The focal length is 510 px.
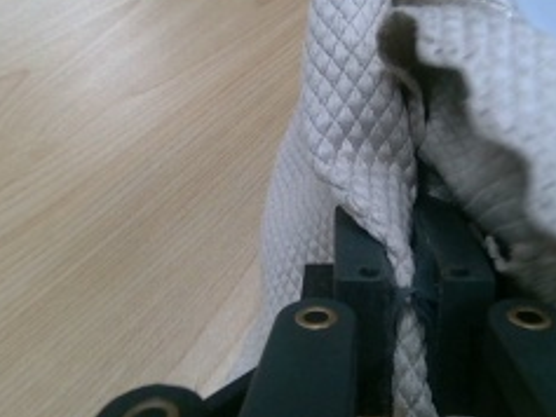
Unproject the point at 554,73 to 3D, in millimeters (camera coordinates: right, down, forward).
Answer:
(41, -20, 72)

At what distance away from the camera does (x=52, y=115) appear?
235mm

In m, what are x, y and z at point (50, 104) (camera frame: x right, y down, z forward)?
(-0.100, -0.046, 0.239)

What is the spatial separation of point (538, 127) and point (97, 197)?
0.576 ft

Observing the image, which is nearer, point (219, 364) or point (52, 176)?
point (219, 364)

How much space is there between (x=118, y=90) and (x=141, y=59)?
23mm

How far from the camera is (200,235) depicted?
198 millimetres

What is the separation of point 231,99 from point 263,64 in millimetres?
29

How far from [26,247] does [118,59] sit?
10.6cm

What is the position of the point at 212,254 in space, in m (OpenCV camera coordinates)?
(-0.024, 0.017, 0.193)

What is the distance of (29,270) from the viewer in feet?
0.627

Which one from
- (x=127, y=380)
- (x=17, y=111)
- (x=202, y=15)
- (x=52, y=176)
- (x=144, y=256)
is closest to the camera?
(x=127, y=380)

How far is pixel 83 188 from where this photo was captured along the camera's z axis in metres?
0.211

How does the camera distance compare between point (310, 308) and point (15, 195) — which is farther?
point (15, 195)

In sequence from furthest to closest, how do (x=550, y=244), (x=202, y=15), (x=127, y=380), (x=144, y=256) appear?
(x=202, y=15) > (x=144, y=256) > (x=127, y=380) > (x=550, y=244)

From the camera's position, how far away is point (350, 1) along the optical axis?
0.086m

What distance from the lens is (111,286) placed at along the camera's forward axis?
0.187m

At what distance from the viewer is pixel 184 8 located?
0.919ft

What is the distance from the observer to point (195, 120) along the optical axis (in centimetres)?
23.2

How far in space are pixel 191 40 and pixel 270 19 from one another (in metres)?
0.044

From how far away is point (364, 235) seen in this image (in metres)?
0.088

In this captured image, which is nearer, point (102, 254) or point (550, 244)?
point (550, 244)
